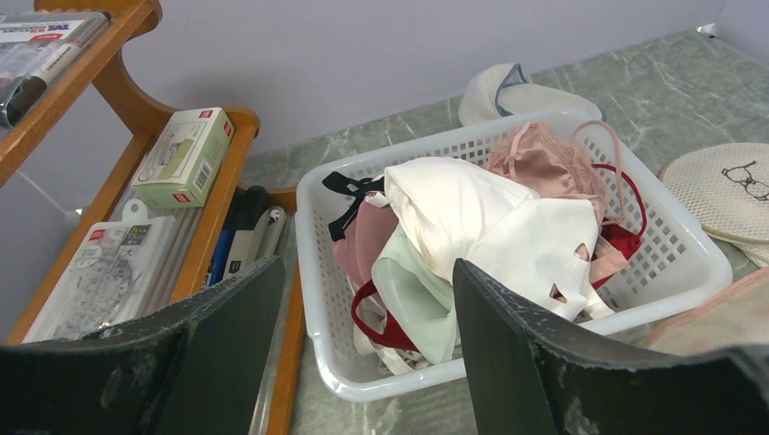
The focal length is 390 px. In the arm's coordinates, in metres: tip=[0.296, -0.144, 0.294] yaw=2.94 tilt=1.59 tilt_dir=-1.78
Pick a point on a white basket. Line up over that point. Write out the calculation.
White basket: at (676, 274)
Spot straight below the gripper: (414, 433)
Error right in the picture ≈ 0.245 m
Error up in the picture ≈ 0.105 m
Picture right, in the arm's axes = (cos(yaw), sin(yaw)) = (cos(2.94), sin(2.94)) = (-0.980, 0.200)
Picture up, in the arm's axes = (-sin(yaw), cos(yaw)) = (-0.200, -0.980)
Move = error right × picture right + error up × picture up = 0.245 × (-0.980, 0.200) + 0.105 × (-0.200, -0.980) = (-0.261, -0.054) m
Target = tip + move = (0.296, -0.144) + (-0.261, -0.054) = (0.035, -0.198) m
Distance to move = √((-0.261)² + (-0.054)²) = 0.267 m
Lined up already (within 0.02 m)? 0.267 ≥ 0.02, so no
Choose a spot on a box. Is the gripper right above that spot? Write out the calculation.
Box: at (171, 181)
Spot straight below the gripper: (414, 433)
Error right in the picture ≈ -0.196 m
Error up in the picture ≈ 0.165 m
Picture right, in the arm's axes = (cos(yaw), sin(yaw)) = (cos(2.94), sin(2.94)) = (-0.980, 0.200)
Picture up, in the arm's axes = (-sin(yaw), cos(yaw)) = (-0.200, -0.980)
Move = error right × picture right + error up × picture up = -0.196 × (-0.980, 0.200) + 0.165 × (-0.200, -0.980) = (0.159, -0.201) m
Target = tip + move = (0.296, -0.144) + (0.159, -0.201) = (0.455, -0.345) m
Distance to move = √(0.159² + (-0.201)²) = 0.256 m
Lined up (within 0.02 m)? 0.256 ≥ 0.02, so no
